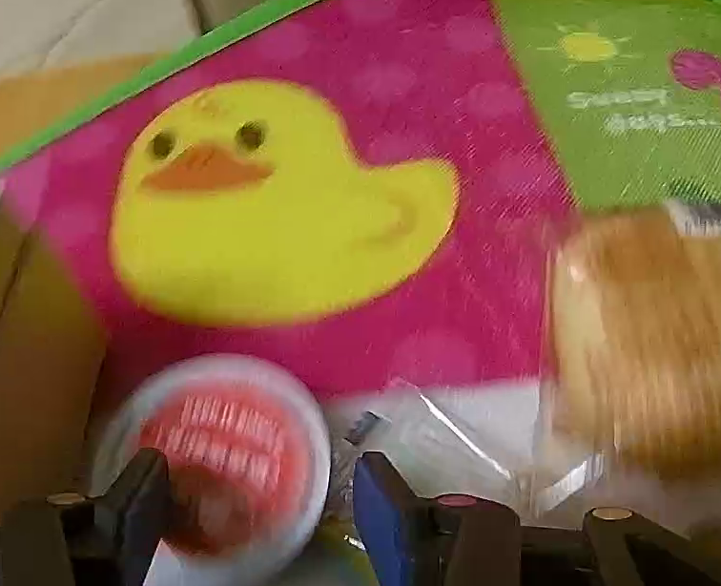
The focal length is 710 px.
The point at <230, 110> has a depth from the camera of 272 mm.
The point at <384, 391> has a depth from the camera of 190 mm.
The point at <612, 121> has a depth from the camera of 248 mm.
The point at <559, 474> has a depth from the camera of 152 mm.
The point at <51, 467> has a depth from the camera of 165 mm.
